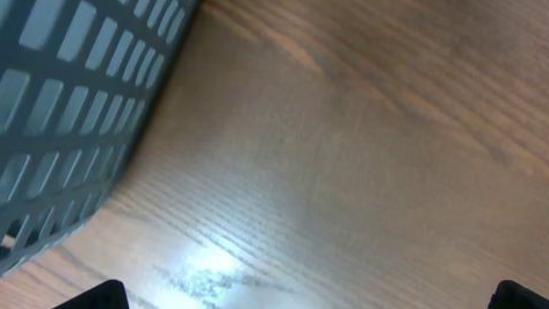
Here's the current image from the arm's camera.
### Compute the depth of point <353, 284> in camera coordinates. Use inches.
Close to 13.1 in.

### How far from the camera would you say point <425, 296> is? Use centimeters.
Point <425, 296> sits about 32.6 cm away.

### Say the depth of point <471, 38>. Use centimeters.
Looks like 31.9 cm.

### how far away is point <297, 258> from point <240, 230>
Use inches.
It's about 2.2 in.

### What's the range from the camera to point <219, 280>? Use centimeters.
It's about 34.2 cm away.

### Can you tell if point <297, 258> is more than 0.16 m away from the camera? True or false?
True

